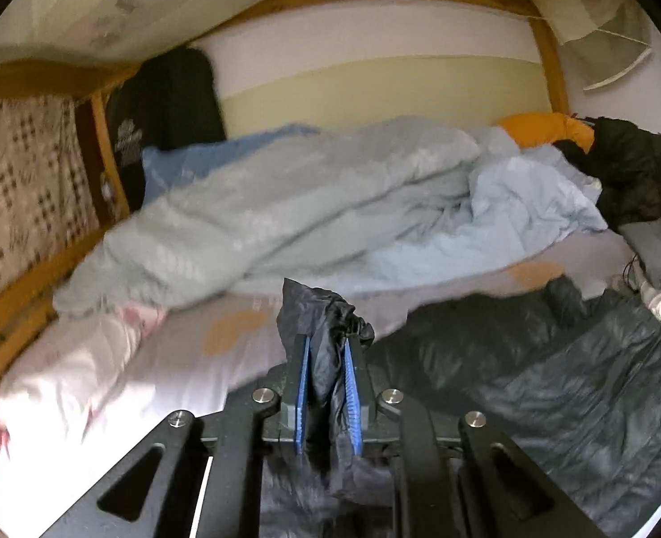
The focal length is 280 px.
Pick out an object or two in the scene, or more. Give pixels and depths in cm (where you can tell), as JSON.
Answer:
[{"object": "black garment", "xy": [638, 170]}, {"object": "dark puffer jacket", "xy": [548, 376], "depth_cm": 21.7}, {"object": "white bed sheet", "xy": [168, 376], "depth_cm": 38.9}]

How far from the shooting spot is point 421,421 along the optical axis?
6.7cm

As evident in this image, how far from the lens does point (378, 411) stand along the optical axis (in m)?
0.076

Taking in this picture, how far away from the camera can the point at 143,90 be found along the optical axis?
69.8 centimetres

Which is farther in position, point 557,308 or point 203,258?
point 203,258

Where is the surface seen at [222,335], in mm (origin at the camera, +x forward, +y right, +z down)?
(474, -200, 123)

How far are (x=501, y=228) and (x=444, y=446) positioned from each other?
52.1 centimetres

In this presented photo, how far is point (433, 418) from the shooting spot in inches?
2.78

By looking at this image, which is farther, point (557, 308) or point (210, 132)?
point (210, 132)

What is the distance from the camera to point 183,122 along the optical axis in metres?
0.796

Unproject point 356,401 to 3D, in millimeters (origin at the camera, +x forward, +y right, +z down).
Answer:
(81, 8, 42)

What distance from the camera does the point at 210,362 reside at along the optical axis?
1.343ft

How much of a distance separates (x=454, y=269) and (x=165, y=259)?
2.016 feet

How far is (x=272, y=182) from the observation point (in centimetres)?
60.7

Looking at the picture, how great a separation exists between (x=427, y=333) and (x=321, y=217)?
0.344m

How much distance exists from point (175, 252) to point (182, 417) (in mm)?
582

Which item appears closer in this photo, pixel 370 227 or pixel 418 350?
pixel 418 350

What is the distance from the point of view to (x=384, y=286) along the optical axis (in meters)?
0.496
